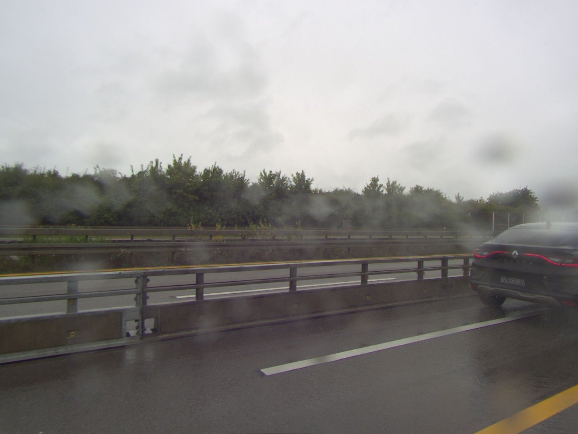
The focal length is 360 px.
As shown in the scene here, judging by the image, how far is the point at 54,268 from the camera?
9.72 meters

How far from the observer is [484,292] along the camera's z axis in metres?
5.38

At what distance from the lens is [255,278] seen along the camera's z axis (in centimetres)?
882

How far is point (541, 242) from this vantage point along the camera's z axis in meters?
5.09

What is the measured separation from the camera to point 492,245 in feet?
17.8

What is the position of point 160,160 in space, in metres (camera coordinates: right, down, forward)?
(-14.32, -6.05, 39.12)

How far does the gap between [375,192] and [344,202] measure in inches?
303

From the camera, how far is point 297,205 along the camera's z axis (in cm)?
4456

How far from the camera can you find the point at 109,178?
3532 cm

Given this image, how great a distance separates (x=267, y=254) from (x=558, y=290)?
992cm

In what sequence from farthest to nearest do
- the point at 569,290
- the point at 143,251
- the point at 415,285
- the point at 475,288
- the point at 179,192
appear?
the point at 179,192 → the point at 143,251 → the point at 415,285 → the point at 475,288 → the point at 569,290

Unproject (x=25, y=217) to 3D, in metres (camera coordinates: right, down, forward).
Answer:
(-22.72, 0.03, 29.80)

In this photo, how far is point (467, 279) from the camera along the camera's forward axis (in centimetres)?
561

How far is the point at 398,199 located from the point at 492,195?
109 ft

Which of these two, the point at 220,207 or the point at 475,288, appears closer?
the point at 475,288

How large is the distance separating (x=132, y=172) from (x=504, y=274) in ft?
121

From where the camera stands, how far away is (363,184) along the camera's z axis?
5513 centimetres

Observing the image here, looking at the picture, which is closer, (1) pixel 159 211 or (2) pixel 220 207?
(1) pixel 159 211

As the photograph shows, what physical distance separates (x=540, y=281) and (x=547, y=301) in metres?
0.26

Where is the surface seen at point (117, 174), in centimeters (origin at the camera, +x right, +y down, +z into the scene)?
(-1819, -438, 3707)

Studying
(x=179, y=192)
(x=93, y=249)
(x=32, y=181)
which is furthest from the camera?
(x=179, y=192)

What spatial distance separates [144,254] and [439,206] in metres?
59.2

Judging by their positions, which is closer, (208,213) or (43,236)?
(43,236)
